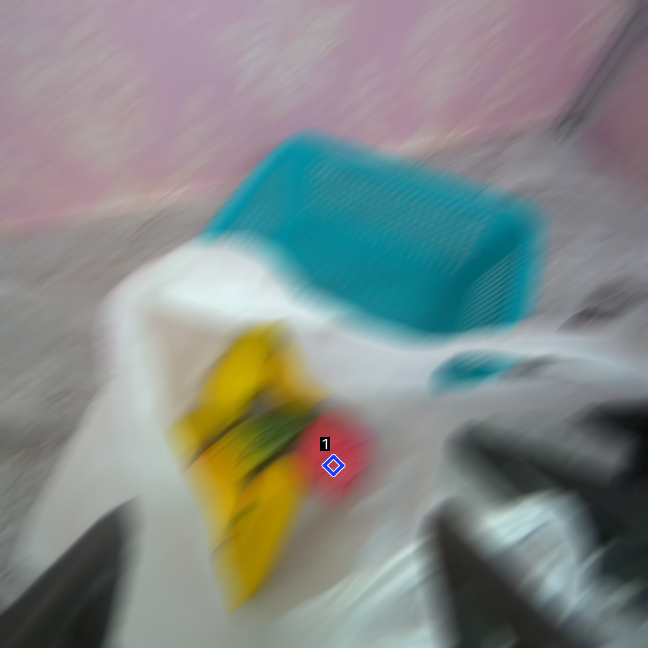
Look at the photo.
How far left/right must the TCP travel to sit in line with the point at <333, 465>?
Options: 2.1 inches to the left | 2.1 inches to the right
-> 2.1 inches to the right
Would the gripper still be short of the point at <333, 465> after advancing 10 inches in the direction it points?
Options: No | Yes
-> No
